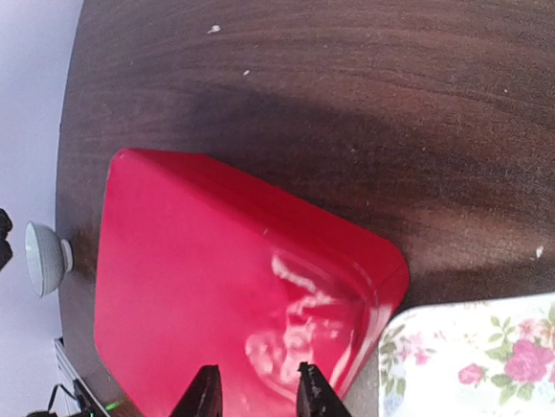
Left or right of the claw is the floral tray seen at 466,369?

right

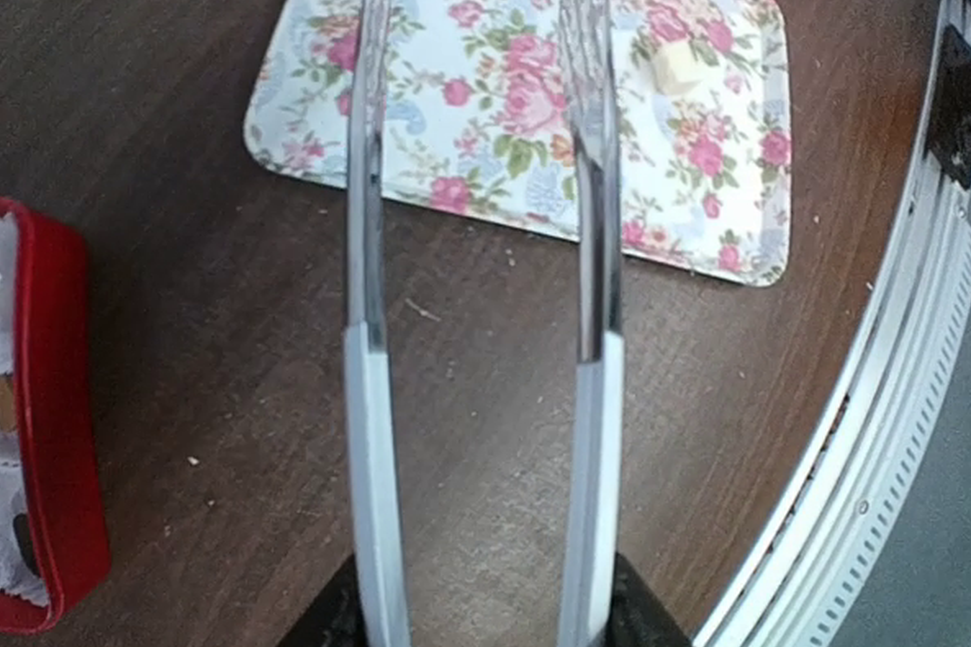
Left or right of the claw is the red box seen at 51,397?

left

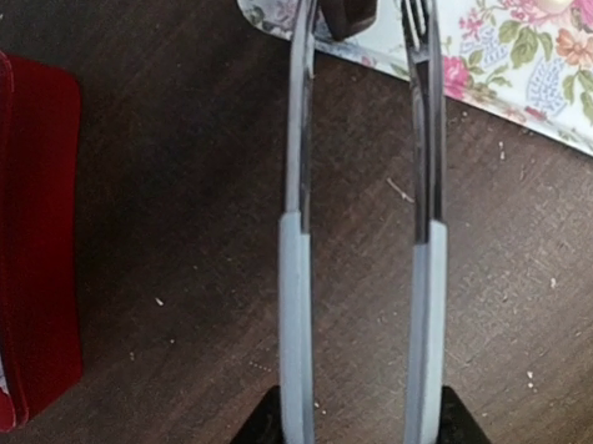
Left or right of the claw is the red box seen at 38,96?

left

